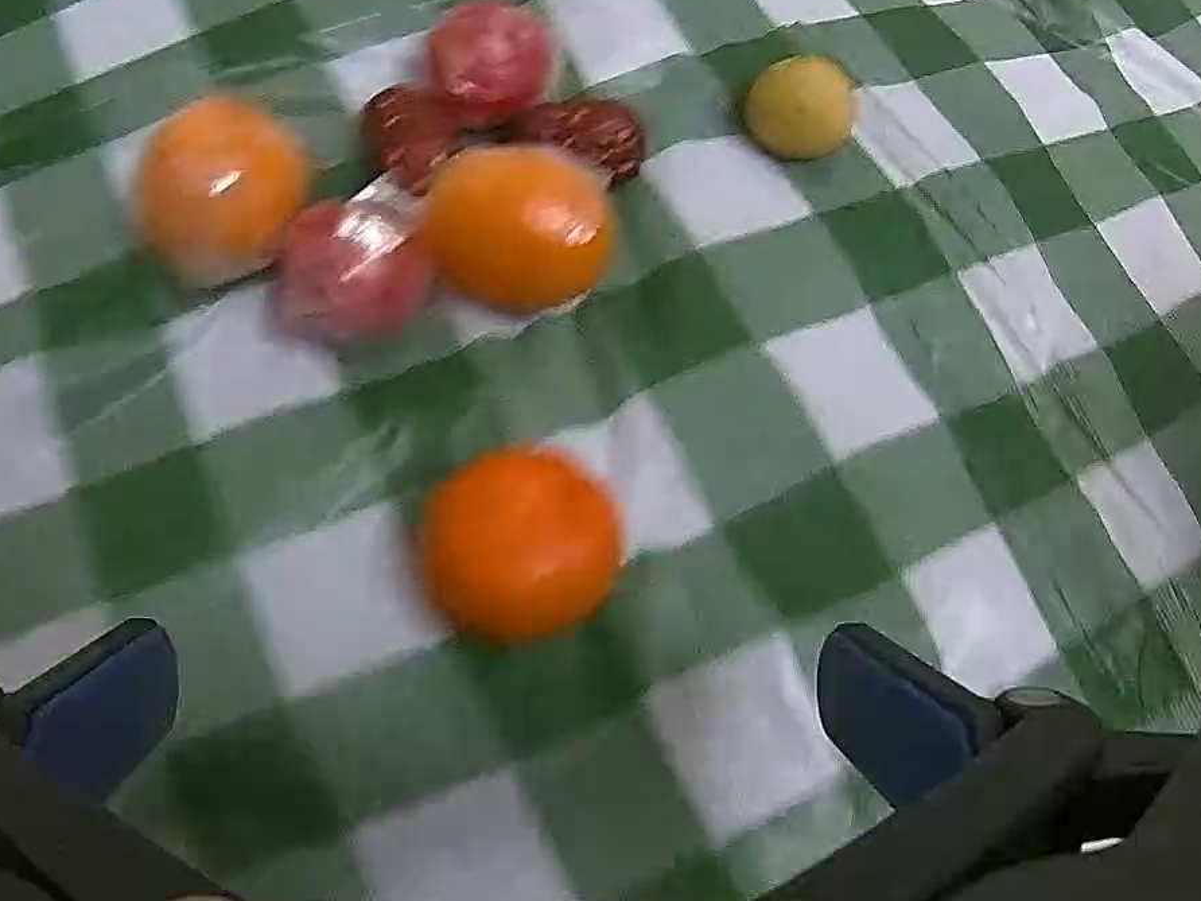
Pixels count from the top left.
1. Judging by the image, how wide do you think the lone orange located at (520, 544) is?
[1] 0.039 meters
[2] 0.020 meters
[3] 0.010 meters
[1]
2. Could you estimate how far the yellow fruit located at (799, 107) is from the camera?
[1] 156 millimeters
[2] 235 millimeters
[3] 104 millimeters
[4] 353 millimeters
[2]
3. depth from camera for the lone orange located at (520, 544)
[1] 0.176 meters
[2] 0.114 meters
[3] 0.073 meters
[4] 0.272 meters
[1]
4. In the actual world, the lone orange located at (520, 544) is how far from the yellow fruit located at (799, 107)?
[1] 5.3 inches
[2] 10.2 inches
[1]
